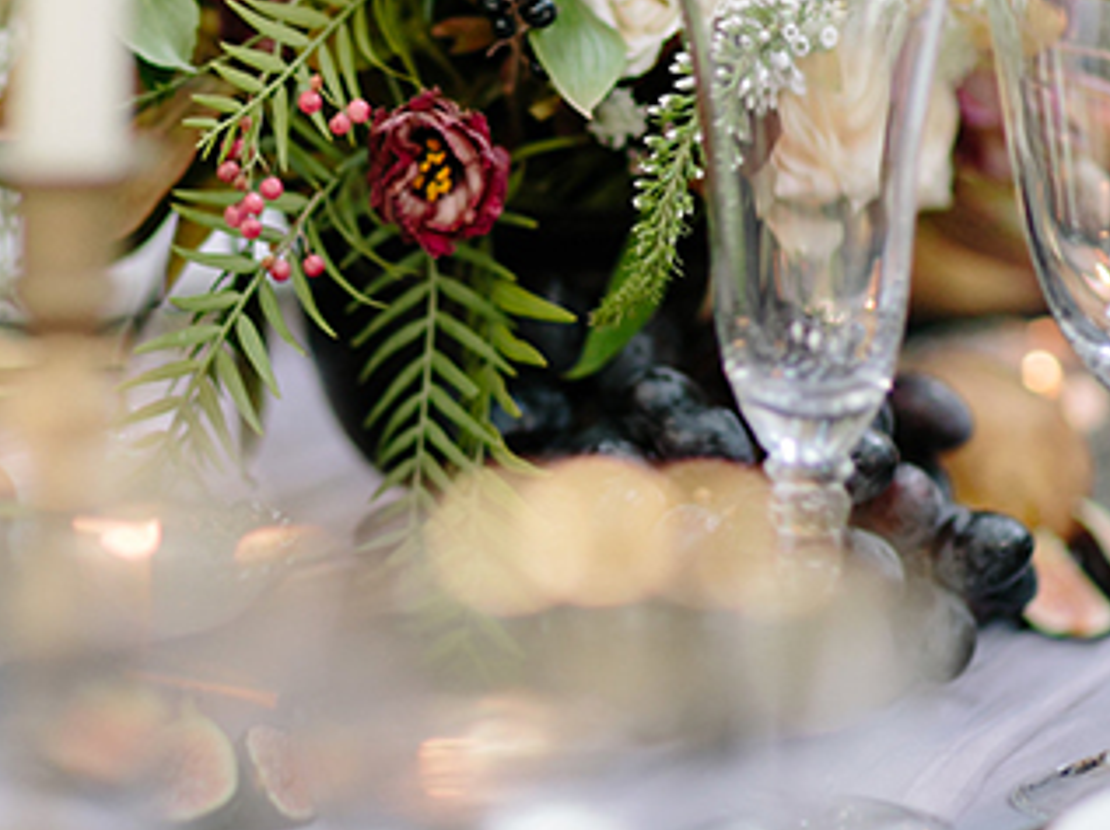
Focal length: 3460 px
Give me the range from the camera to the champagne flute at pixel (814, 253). 29.6 in
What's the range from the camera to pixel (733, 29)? 29.5 in
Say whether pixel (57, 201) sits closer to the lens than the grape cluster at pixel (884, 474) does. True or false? true
